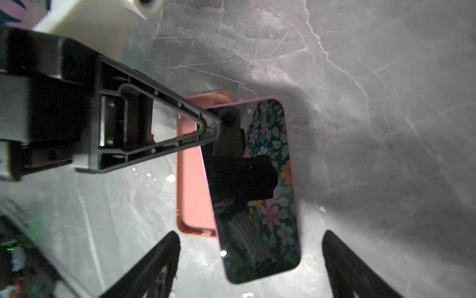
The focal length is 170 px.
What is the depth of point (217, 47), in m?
0.204
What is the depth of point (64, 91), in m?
0.090
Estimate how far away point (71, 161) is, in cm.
10.4
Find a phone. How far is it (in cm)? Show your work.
Location: (247, 160)
Endpoints: (210, 196), (292, 185)
Size in the image = √((292 − 210)² + (196 − 185)²) = 83 px
Physical size ≈ 7.3 cm
Depth = focal length × physical size ÷ size in the image = 170 × 7.3 ÷ 83 = 15.0 cm
